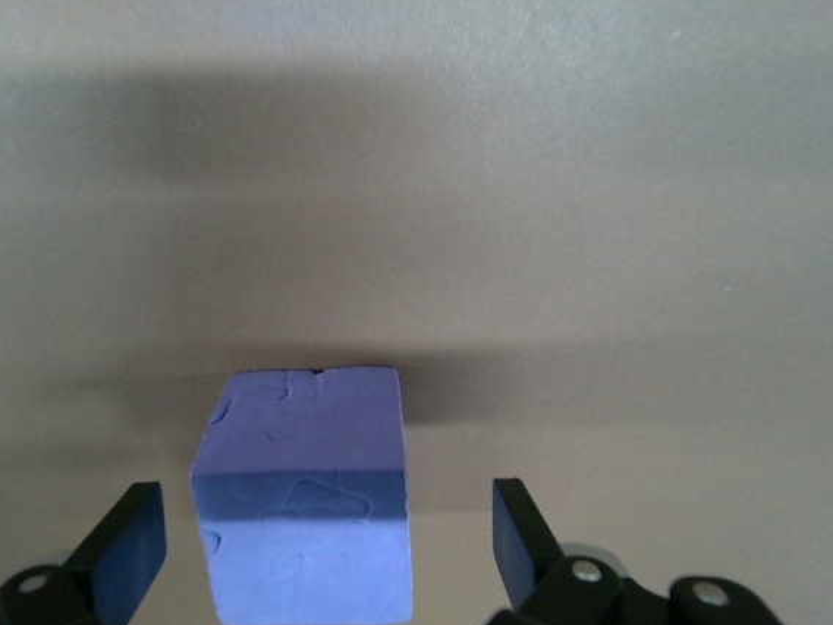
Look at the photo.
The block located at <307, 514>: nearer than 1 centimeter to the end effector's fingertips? no
